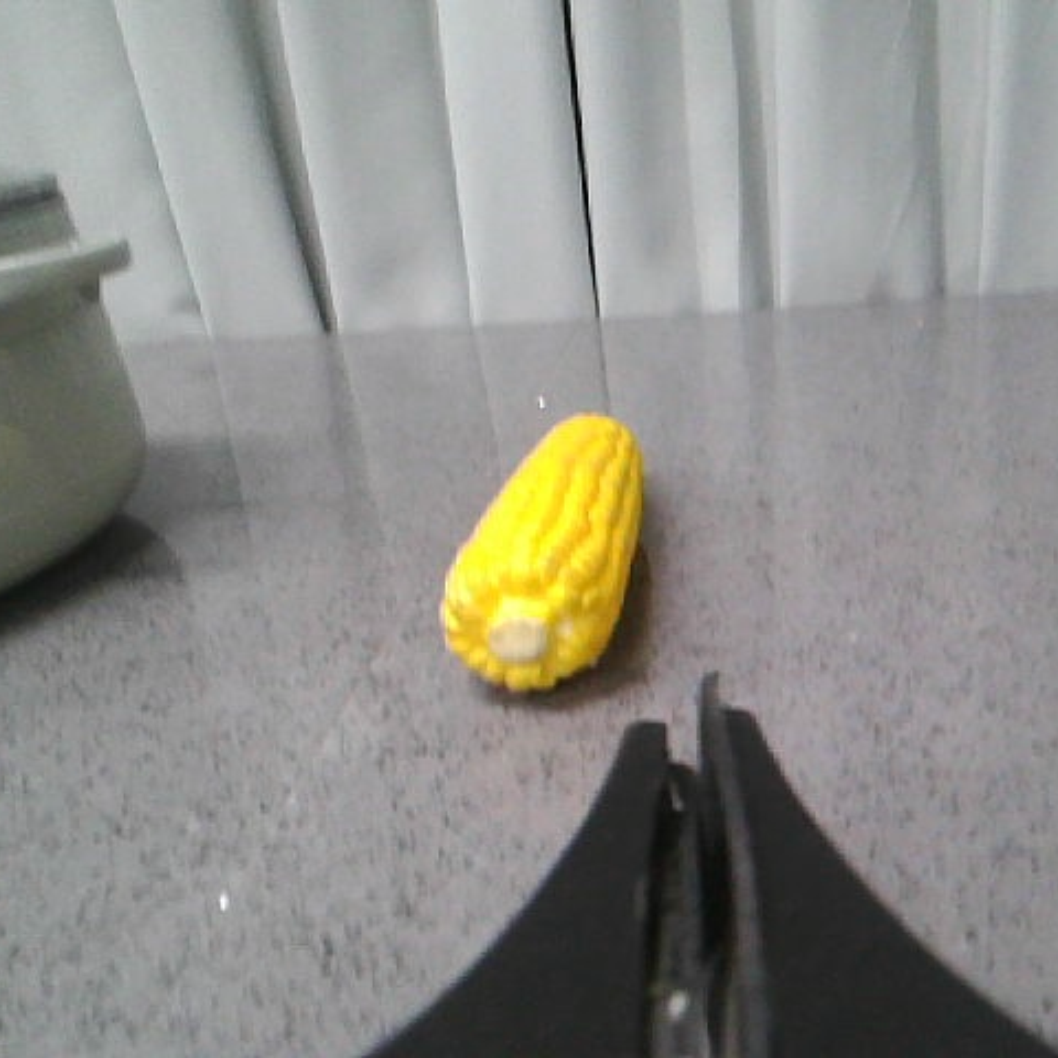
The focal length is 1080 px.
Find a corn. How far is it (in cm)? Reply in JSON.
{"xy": [534, 585], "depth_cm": 29.4}
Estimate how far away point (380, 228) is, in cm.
75.9
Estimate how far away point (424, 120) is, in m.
0.733
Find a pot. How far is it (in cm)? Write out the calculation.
Pixel: (58, 430)
Edge pixels: (59, 197), (59, 556)
Apparent size = 556 - 197 = 359 px
True size ≈ 13.2 cm
Distance from the camera = focal length · true size / apparent size = 1080 · 13.2 / 359 = 39.7 cm
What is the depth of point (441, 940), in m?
0.229
